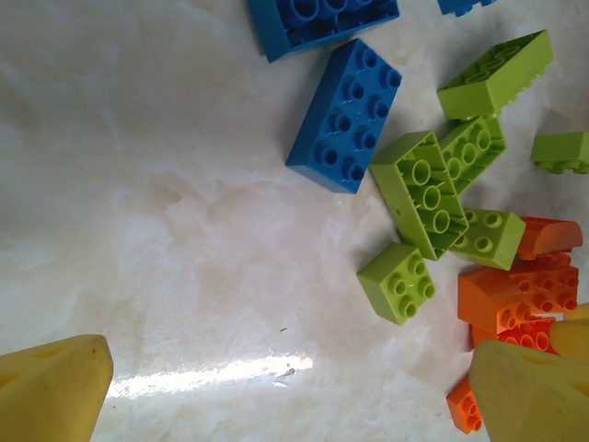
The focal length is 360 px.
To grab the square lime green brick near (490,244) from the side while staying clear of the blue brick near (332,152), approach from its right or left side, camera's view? right
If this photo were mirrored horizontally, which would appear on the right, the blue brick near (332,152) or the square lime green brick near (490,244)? the blue brick
